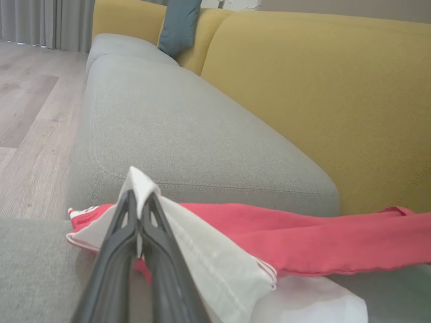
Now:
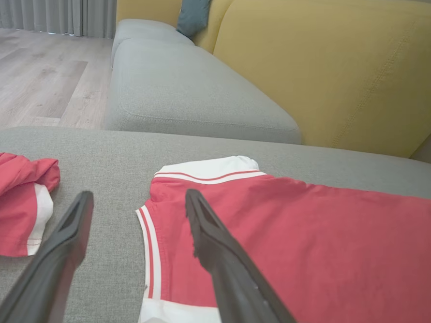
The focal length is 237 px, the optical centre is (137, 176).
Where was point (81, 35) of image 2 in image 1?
[54, 47]
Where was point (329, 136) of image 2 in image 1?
[379, 202]
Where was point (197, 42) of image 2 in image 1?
[181, 63]
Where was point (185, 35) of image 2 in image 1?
[169, 54]
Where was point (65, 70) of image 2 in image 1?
[31, 86]
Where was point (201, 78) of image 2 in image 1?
[203, 113]
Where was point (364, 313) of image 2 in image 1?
out of view
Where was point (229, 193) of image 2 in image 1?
out of view
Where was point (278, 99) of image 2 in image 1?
[296, 141]
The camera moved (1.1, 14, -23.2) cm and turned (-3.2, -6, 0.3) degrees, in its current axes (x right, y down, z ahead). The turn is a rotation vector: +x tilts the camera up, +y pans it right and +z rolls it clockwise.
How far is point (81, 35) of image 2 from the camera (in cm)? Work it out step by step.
Same point in image 1: (54, 47)
Lens distortion: small
Without the rotation = (54, 47) rotated by (3.2, 6, -0.3) degrees = (78, 34)
Disparity in x = 78 - 81 = -3 px, too small to triangulate
Estimated depth ≈ 329.4 cm
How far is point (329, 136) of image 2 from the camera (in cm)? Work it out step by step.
Same point in image 1: (379, 202)
Lens distortion: too large to triangulate
Estimated depth ≈ 64.9 cm
